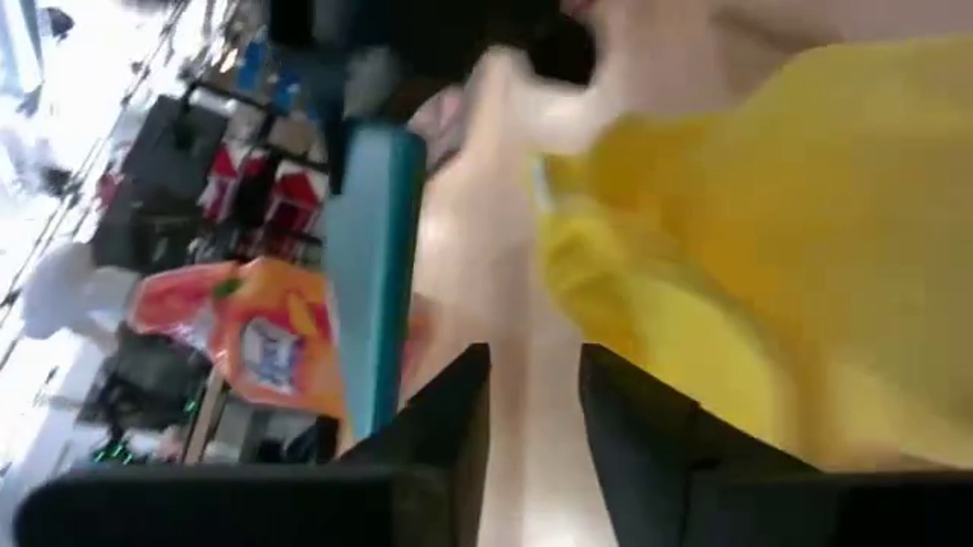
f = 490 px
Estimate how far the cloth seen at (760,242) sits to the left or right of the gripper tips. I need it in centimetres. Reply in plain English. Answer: Relative to the jaws, the side-to-side position of the cloth seen at (760,242) is 9 centimetres right.
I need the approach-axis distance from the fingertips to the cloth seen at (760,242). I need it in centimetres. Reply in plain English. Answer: Along where the gripper points, the separation between its tips and the cloth seen at (760,242) is 7 centimetres.
